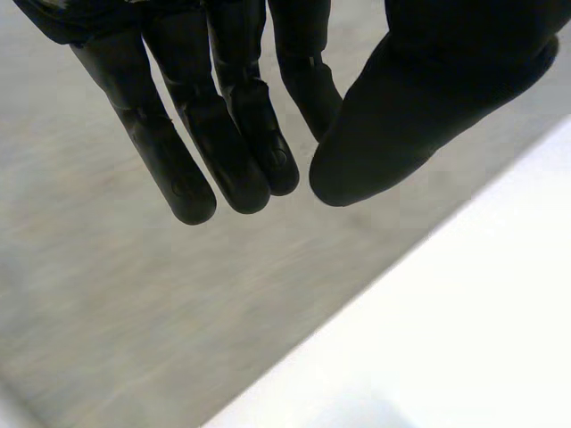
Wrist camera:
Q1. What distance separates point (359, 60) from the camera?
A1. 61.9 centimetres

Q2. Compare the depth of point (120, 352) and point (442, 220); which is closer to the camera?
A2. point (120, 352)

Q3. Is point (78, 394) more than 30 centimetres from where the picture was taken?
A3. yes

